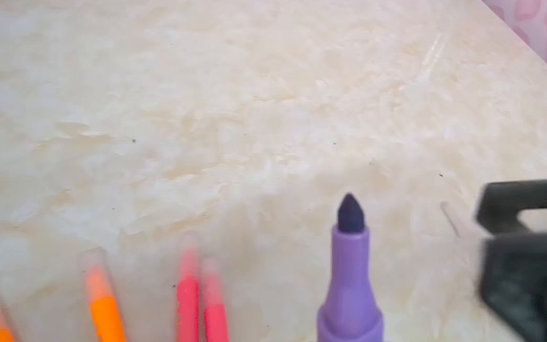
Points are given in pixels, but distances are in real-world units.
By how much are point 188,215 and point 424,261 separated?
0.726 ft

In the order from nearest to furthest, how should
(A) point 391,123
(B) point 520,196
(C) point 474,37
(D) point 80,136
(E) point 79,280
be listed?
1. (B) point 520,196
2. (E) point 79,280
3. (D) point 80,136
4. (A) point 391,123
5. (C) point 474,37

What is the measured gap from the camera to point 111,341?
0.861 feet

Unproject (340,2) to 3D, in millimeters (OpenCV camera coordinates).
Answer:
(114, -264, 573)

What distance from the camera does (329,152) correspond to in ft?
1.268

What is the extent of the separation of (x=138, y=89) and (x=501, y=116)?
1.552 ft

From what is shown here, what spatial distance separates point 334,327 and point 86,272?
0.275 m

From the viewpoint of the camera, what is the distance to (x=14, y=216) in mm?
320

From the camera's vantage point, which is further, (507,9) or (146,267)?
(507,9)

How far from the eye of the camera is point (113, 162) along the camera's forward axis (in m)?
0.356

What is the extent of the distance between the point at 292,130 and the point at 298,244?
12.9cm

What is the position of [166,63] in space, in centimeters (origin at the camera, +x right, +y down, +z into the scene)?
(-11.7, -11.6, 43.8)

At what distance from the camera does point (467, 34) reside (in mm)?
575

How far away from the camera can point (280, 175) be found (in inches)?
14.33

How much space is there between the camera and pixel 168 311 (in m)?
0.286

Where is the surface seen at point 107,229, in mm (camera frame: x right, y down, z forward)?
(-128, 44, 319)

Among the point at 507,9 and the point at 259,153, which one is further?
the point at 507,9

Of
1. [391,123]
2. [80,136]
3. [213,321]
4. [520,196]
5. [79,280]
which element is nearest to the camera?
[520,196]

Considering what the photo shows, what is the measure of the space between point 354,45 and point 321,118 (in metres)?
0.164

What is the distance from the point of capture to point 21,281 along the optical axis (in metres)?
0.293

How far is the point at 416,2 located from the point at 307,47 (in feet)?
0.921

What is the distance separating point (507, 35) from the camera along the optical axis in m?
0.594

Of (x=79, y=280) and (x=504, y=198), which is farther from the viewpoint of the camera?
(x=79, y=280)
